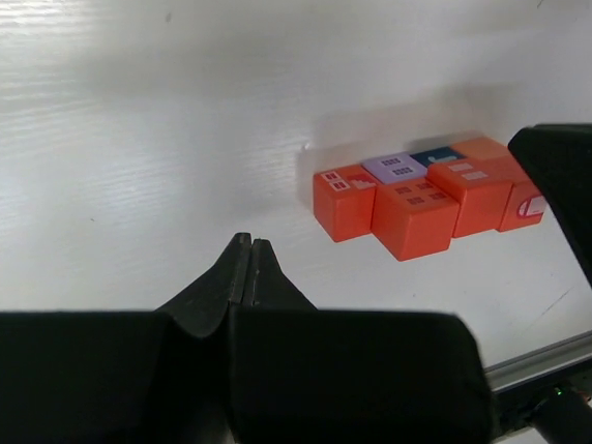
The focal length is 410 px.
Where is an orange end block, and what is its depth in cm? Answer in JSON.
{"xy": [345, 190], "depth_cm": 21.4}
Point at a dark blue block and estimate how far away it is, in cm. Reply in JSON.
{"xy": [435, 153], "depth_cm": 24.5}
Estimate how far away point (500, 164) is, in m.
0.22
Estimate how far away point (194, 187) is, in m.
0.21
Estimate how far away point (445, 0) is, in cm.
20.6
